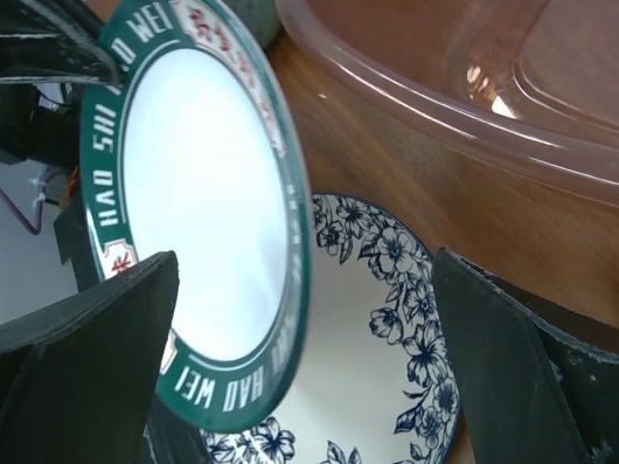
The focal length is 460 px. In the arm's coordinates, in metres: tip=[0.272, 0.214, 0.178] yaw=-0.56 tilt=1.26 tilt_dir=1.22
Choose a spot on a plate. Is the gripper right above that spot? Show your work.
Plate: at (194, 165)
Spot straight below the gripper: (303, 259)
Gap right in the image ≈ -0.072 m
Gap up in the image ≈ 0.056 m
Image right, in the arm's axes = (cos(yaw), sin(yaw)) = (cos(-0.56), sin(-0.56)) = (0.847, -0.531)
Image up, in the arm's axes = (-sin(yaw), cos(yaw)) = (0.531, 0.847)
Move = gap right * image right + gap up * image up = -0.072 * (0.847, -0.531) + 0.056 * (0.531, 0.847) = (-0.031, 0.086) m
New position = tip + move = (0.272, 0.214) + (-0.031, 0.086) = (0.241, 0.300) m
Length of the move = sqrt((-0.031)^2 + 0.086^2) = 0.091 m
Lined up (within 0.02 m)? 0.091 >= 0.02, so no
